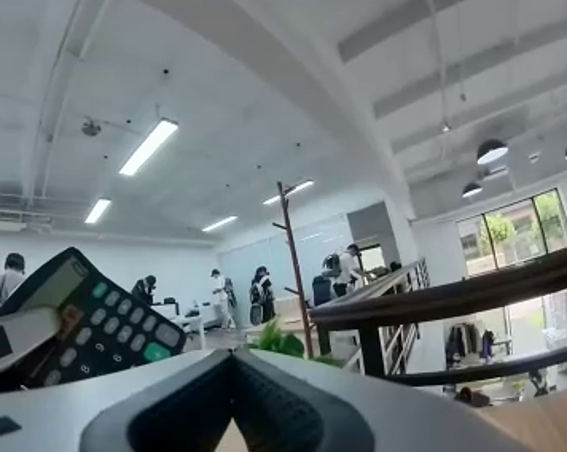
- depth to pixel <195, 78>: 2.692m
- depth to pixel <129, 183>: 4.556m
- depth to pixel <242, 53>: 1.019m
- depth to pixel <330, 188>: 6.082m
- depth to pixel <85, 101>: 2.276m
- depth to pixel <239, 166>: 5.194m
